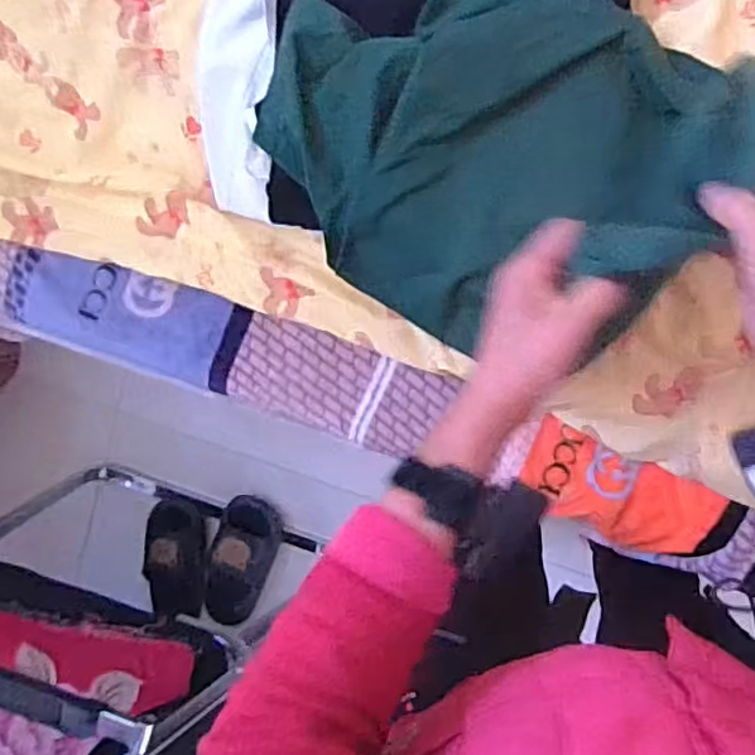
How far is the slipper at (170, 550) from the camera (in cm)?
143.2
